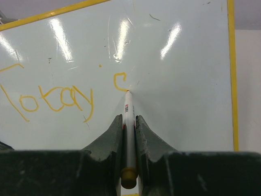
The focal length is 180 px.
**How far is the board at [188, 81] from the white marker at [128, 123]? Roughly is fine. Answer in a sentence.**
In the real scene, the board at [188, 81] and the white marker at [128, 123] are separated by 10 centimeters, point to point.

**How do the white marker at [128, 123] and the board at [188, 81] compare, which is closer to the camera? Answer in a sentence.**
Weighing the white marker at [128, 123] against the board at [188, 81] for camera distance, the nearer is the white marker.

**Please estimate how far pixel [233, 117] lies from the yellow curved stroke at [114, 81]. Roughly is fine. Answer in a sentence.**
Between pixel [233, 117] and the yellow curved stroke at [114, 81], the distance is 14 centimeters.

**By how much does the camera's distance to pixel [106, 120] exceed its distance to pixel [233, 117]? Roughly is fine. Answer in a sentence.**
Seen from the camera, pixel [106, 120] lies further off than pixel [233, 117] by about 3 centimeters.

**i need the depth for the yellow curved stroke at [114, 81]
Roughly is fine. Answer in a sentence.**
The picture puts the yellow curved stroke at [114, 81] at a depth of 21 centimeters.

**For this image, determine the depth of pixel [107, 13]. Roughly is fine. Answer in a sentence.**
Pixel [107, 13] appears at a camera distance of 18 centimeters.

